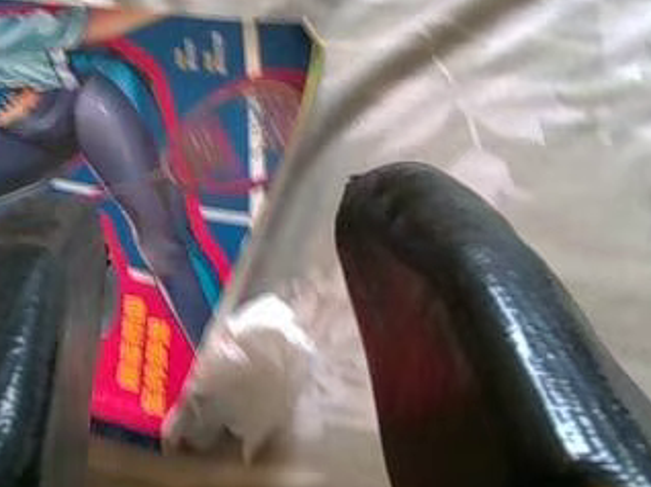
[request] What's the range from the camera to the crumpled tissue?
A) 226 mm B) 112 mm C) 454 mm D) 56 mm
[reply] A)
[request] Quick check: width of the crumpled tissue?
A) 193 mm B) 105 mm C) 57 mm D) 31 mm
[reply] D)
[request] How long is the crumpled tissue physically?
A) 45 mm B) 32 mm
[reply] A)
